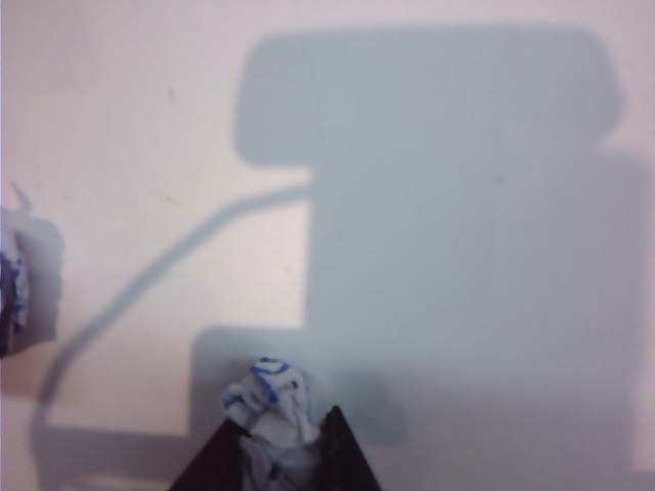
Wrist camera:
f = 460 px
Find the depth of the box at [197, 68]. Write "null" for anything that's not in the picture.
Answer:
null
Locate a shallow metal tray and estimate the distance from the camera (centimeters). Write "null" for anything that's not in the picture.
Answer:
null
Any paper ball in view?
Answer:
yes
